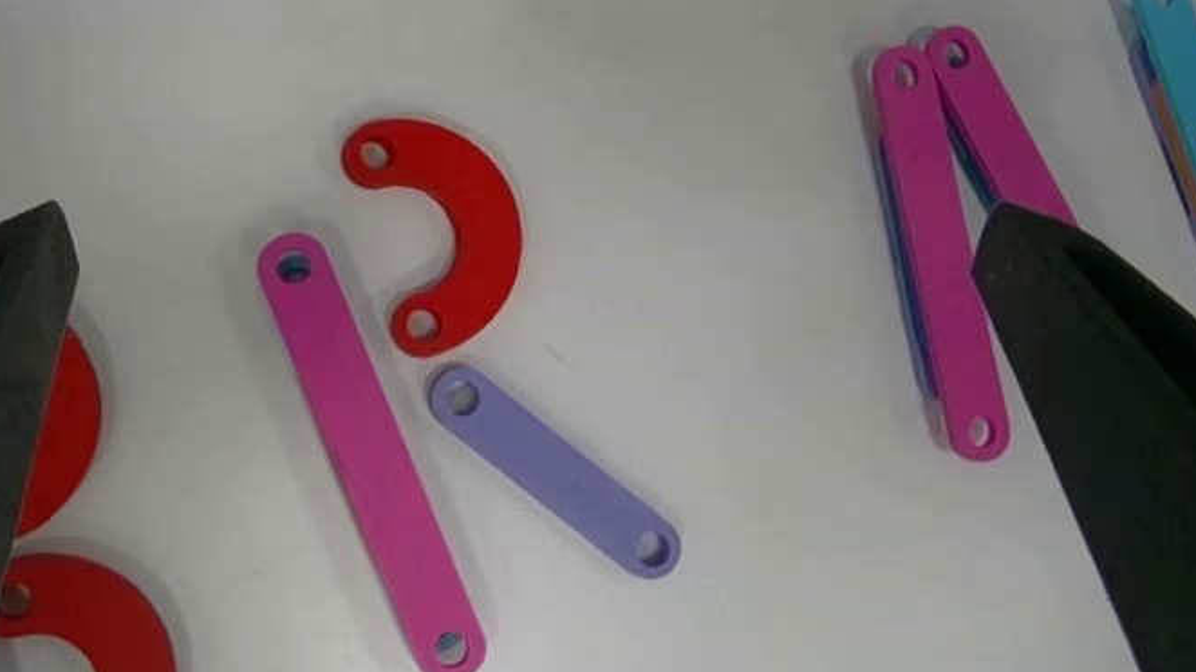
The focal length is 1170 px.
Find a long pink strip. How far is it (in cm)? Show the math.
Position in the image: (965, 378)
Opposite edges: (895, 47), (981, 459)
Size in the image = √((981 - 895)² + (459 - 47)²) = 421 px
True size ≈ 13.0 cm
Depth = focal length × true size / size in the image = 1170 × 13.0 / 421 = 36.1 cm
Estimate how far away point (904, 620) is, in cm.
35.4
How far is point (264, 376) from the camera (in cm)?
32.6
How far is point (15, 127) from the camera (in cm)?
32.1
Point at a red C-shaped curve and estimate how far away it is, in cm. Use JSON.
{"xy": [403, 152], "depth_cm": 33.6}
